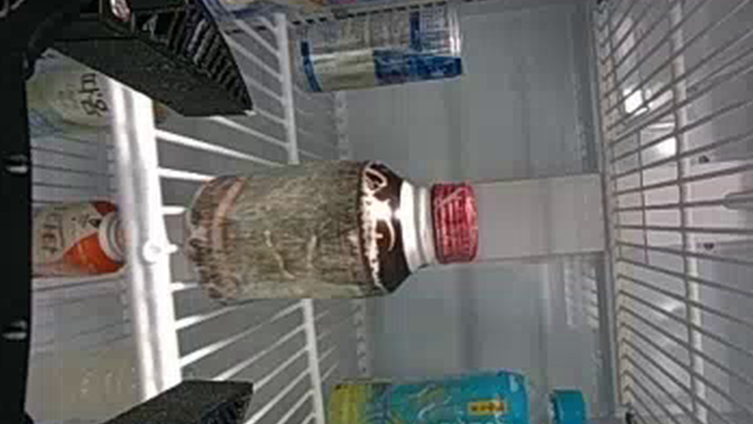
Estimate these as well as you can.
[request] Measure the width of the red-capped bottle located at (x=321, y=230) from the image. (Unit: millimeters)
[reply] About 61 mm, judging by the image.
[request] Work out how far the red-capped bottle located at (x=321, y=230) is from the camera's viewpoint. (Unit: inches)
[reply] The red-capped bottle located at (x=321, y=230) sits about 7.8 in away.
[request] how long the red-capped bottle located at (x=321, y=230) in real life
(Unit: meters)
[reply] Somewhere around 0.129 m.
